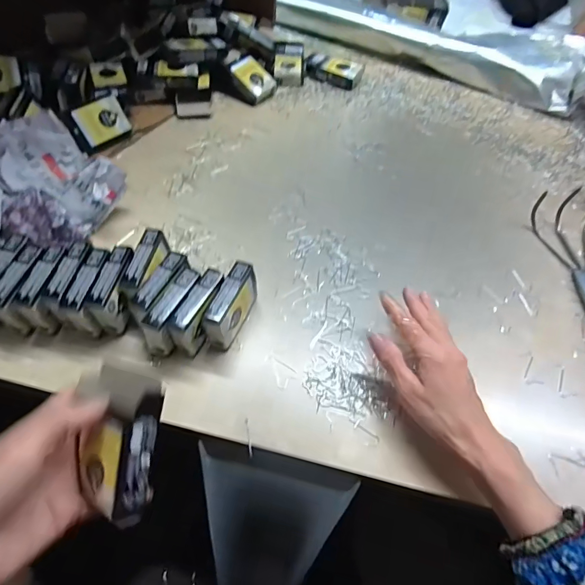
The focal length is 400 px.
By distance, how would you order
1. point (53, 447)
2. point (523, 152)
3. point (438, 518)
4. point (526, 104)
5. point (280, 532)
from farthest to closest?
point (438, 518) > point (526, 104) > point (523, 152) > point (280, 532) > point (53, 447)

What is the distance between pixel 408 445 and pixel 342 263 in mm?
214

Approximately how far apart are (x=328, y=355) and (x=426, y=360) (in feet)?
0.339

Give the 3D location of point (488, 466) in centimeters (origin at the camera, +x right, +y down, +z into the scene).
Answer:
(14.7, 13.0, 30.4)

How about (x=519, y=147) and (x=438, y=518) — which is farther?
(x=438, y=518)

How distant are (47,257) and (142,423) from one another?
8.92 inches

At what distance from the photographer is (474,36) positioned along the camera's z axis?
0.723 metres

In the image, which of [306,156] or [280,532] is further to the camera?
[306,156]

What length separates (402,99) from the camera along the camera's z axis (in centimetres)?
68.4

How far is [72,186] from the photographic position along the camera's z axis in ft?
1.539

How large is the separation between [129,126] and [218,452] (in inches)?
18.06

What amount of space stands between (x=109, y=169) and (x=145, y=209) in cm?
6.4

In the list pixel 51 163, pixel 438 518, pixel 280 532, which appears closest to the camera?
pixel 280 532

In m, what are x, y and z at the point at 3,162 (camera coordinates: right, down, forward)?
(-0.348, -0.157, 0.488)

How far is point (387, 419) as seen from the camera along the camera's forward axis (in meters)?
0.380

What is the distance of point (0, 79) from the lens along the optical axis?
545 mm

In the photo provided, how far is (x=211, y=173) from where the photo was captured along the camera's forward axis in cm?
55.7

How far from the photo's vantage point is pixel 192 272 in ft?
1.299

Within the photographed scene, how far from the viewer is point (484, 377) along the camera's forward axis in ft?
1.347

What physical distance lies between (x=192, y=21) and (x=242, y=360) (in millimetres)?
542

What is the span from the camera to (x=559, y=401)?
1.306 ft

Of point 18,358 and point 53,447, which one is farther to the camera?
point 18,358

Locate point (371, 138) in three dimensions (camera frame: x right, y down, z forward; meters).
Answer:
(0.121, -0.236, 0.621)
